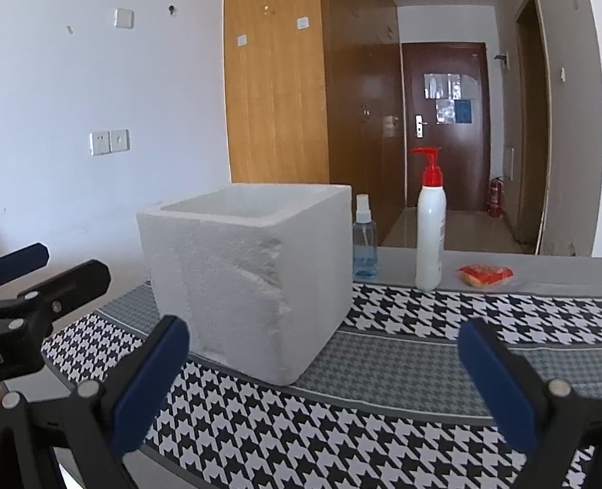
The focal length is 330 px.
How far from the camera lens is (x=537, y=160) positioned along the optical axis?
2128 mm

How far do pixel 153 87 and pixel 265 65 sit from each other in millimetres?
593

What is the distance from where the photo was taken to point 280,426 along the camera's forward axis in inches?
9.75

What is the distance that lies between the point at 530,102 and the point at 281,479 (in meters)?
2.940

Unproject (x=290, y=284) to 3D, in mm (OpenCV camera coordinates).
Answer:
(-9, 33, 269)

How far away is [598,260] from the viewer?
43.1cm

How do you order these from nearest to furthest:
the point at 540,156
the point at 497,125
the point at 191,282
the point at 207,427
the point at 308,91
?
the point at 207,427 → the point at 191,282 → the point at 308,91 → the point at 540,156 → the point at 497,125

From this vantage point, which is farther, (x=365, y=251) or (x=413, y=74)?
(x=413, y=74)

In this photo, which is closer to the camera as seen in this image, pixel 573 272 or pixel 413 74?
pixel 573 272

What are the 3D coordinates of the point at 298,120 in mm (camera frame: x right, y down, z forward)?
(-15, -602, 1515)

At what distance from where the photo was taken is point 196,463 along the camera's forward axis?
207mm

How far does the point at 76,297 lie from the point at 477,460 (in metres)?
0.280

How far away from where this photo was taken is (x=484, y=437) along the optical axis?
198 mm

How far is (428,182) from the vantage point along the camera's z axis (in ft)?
1.355

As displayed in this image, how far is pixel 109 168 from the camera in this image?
1.099m

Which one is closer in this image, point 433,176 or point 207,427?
point 207,427

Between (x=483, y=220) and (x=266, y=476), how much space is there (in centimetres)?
359.1

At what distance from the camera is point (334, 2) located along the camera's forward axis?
4.604 feet

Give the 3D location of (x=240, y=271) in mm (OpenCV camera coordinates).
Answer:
(-49, 22, 262)

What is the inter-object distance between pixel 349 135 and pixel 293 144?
0.405m

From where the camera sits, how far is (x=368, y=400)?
0.267 m

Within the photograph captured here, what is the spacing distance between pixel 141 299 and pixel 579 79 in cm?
186.0

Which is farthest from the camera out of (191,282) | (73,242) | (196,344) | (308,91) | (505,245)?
(505,245)
